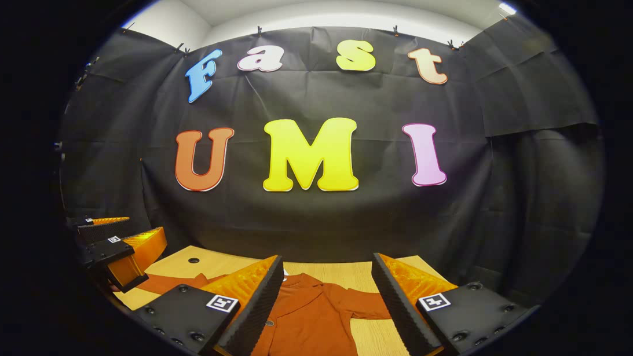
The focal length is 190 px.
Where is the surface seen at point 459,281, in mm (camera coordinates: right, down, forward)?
(864, 739, 715)

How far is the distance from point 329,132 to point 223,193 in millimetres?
515

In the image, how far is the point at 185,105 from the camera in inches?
25.45

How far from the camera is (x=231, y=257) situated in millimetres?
722

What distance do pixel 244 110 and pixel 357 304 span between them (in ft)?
2.947

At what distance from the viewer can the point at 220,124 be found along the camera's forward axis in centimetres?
69.3

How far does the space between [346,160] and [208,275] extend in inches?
29.70

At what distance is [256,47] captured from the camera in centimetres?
70.7

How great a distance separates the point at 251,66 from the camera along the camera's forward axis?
0.708 meters

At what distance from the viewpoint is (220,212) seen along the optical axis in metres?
0.702

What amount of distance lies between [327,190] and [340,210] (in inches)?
4.10

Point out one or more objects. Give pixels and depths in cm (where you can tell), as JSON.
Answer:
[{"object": "garment", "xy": [310, 327]}, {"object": "sleeve", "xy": [370, 305], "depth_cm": 39.7}]

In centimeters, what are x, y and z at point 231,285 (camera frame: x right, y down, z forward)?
(-5.2, 7.3, 8.6)

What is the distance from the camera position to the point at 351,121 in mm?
717

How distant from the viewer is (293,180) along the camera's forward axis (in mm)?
717
